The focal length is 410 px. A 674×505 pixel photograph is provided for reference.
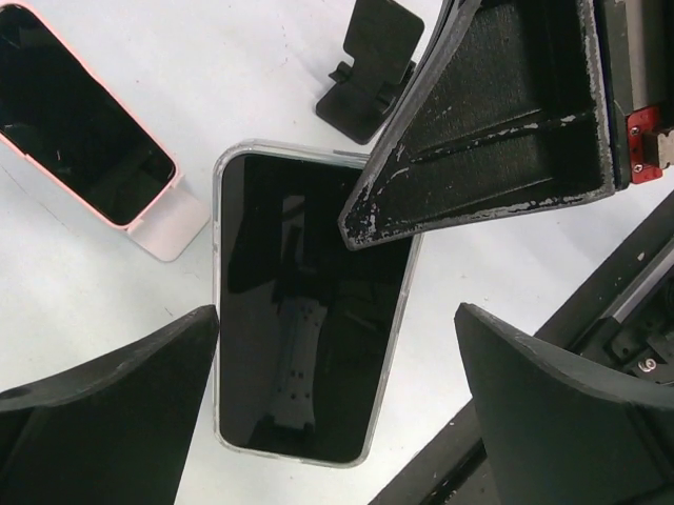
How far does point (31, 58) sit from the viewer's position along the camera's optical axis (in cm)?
26.2

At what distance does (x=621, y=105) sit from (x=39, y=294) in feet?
1.440

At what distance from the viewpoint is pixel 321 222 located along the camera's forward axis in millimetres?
153

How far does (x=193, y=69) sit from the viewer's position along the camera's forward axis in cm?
45.2

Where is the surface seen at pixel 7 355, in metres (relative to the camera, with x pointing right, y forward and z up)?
(-0.286, 0.350, -0.085)

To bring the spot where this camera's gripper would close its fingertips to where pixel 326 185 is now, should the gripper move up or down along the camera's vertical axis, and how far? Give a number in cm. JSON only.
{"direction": "up", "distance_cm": 4.3}

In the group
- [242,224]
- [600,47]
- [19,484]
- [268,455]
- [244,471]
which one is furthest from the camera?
[244,471]

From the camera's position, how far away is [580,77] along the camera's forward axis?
10.8cm

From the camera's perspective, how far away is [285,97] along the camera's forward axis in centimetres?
45.2

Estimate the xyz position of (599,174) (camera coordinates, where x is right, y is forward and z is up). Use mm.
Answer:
(72, 114, 23)

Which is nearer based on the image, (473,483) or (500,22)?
(500,22)

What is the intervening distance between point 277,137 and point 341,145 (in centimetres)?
6.9

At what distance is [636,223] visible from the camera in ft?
1.481

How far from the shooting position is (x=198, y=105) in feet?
1.442

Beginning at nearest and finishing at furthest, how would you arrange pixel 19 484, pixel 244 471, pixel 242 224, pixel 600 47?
pixel 19 484 → pixel 600 47 → pixel 242 224 → pixel 244 471

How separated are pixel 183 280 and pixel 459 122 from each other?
0.323 metres

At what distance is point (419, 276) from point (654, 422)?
1.162 ft

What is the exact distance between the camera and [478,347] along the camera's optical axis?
0.125m

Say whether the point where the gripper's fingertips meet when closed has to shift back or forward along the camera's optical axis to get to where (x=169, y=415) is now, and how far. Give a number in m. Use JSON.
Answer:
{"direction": "back", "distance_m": 0.040}

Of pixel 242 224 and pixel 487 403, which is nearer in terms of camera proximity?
pixel 487 403

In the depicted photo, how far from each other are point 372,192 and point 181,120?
368 mm

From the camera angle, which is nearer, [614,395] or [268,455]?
[614,395]

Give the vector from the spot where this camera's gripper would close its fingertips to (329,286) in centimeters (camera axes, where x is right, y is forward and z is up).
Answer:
(-0.3, 1.4, 0.5)

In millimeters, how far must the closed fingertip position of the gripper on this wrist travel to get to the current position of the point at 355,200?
39

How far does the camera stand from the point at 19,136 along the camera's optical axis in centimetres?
26.7

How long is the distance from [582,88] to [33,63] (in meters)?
0.315

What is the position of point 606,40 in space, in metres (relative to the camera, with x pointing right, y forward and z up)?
(0.067, 0.103, 0.054)
